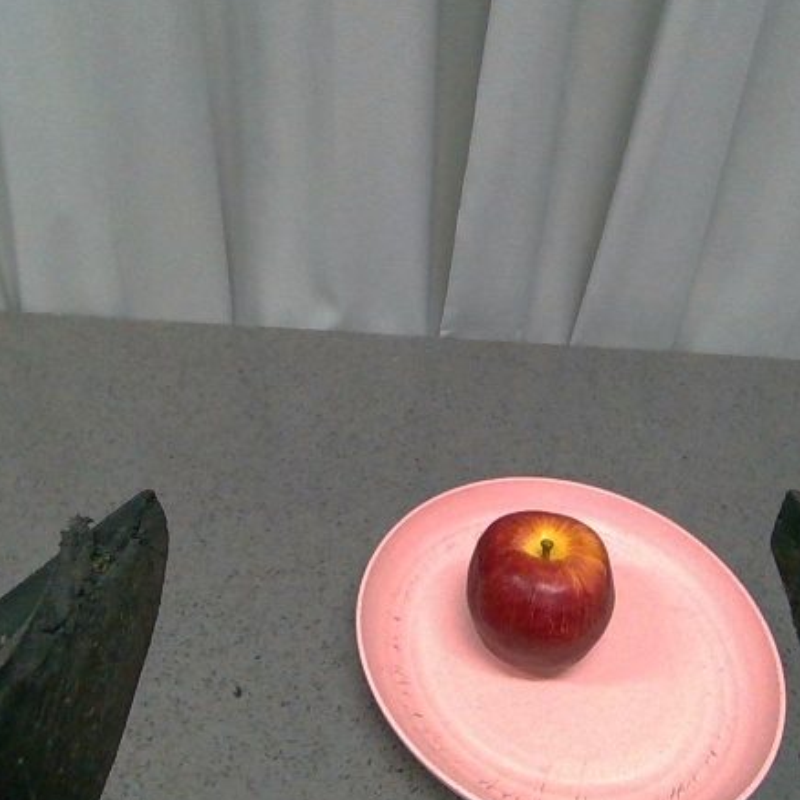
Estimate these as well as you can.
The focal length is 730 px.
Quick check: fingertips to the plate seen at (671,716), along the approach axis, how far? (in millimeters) I'd say 159mm.
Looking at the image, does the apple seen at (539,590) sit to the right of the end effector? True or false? True
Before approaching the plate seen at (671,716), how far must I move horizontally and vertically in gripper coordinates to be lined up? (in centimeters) The gripper should go 13.3cm right and 27.1cm down.
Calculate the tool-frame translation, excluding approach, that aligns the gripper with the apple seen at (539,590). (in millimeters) You'd move 61mm right and 199mm down.
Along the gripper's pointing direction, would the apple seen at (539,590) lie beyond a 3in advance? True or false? True
